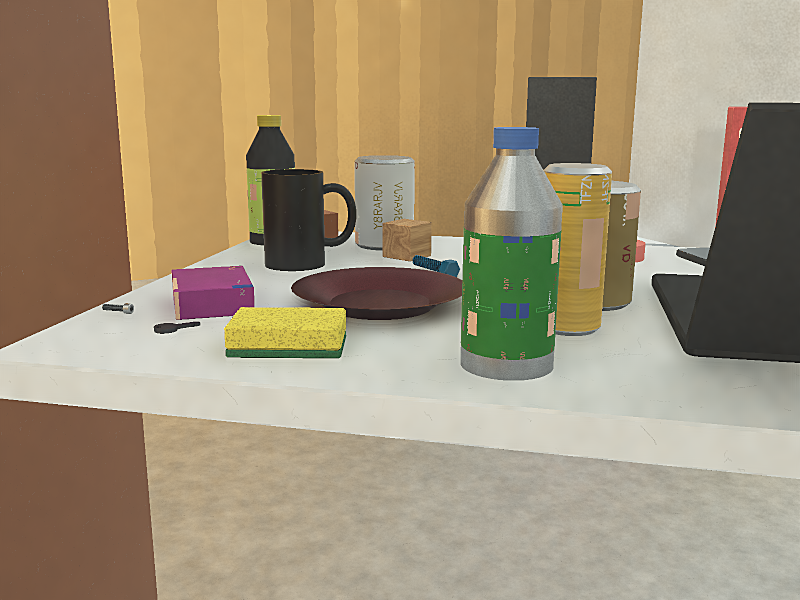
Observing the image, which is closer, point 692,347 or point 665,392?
point 665,392

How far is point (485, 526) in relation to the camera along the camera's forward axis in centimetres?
183.9

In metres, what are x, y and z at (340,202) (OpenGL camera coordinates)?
(-0.340, 0.557, -4.574)

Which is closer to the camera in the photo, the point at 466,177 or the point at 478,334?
the point at 478,334

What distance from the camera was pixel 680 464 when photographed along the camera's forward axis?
486 millimetres

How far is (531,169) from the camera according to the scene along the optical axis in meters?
0.527

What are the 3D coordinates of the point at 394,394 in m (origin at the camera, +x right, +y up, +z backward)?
(-0.004, -0.061, -0.520)

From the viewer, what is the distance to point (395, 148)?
4.649 m

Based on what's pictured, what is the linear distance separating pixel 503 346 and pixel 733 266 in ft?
0.521

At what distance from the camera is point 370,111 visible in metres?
4.527

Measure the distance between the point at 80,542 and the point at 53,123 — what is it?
1.894 feet

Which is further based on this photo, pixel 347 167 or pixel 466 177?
pixel 466 177

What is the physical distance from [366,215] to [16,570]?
0.622 metres

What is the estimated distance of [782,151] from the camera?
0.452 meters

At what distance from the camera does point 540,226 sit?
0.522 metres

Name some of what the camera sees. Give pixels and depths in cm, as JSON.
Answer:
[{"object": "mug", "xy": [299, 218], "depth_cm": 85.5}, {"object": "sponge", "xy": [286, 333], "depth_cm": 58.3}]

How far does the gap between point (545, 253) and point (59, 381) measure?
0.353m

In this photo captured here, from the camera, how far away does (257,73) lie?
4197 mm
